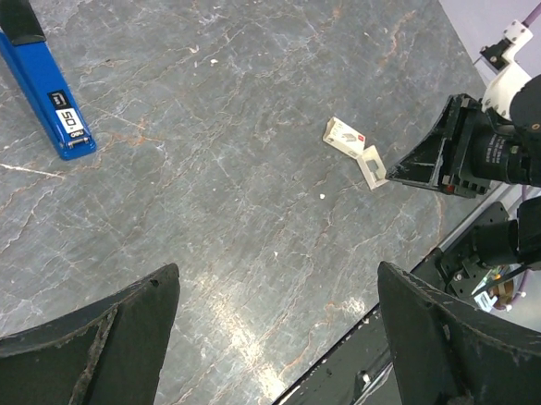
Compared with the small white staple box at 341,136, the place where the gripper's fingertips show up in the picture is lower.
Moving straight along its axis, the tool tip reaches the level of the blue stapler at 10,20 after 22.1 cm.
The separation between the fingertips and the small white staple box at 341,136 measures 34.7 cm.
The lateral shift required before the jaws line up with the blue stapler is 20.9 cm to the left.
